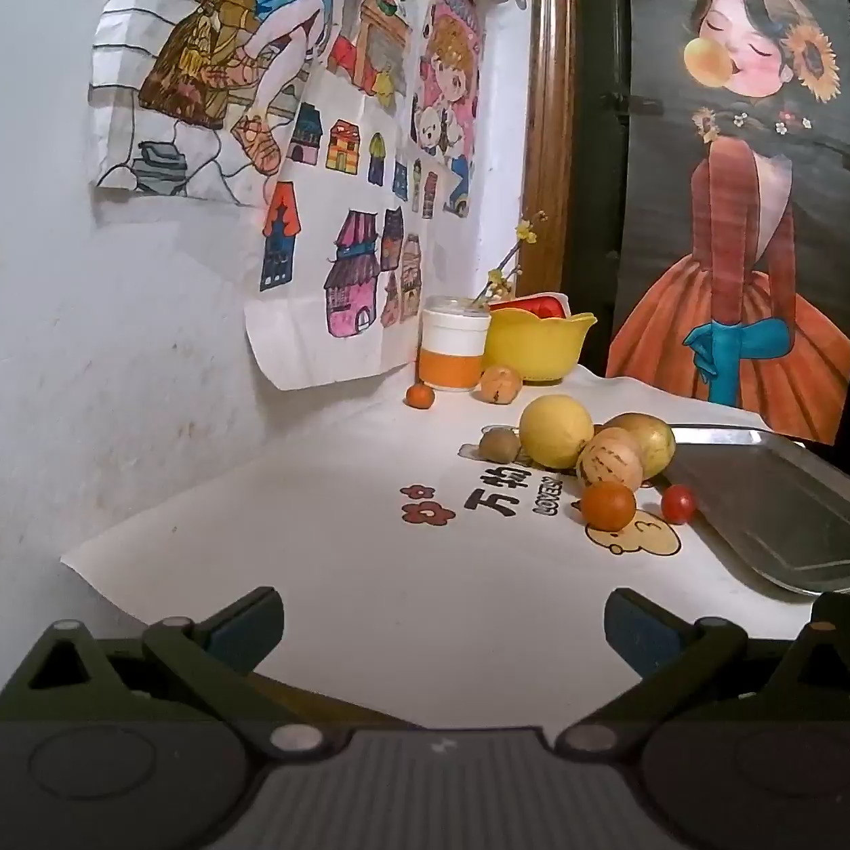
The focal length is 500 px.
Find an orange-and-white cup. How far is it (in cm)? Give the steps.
Location: (452, 325)
Opposite edges: (421, 341), (484, 347)
Size in the image = √((484 - 421)² + (347 - 341)²) = 63 px
Actual size ≈ 7.5 cm
Distance from the camera = focal length × actual size / size in the image = 500 × 7.5 / 63 = 59.5 cm
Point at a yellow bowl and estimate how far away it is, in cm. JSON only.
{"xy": [542, 350], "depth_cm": 62.9}
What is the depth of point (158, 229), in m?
0.21
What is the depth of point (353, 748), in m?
0.06
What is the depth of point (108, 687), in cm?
6.1
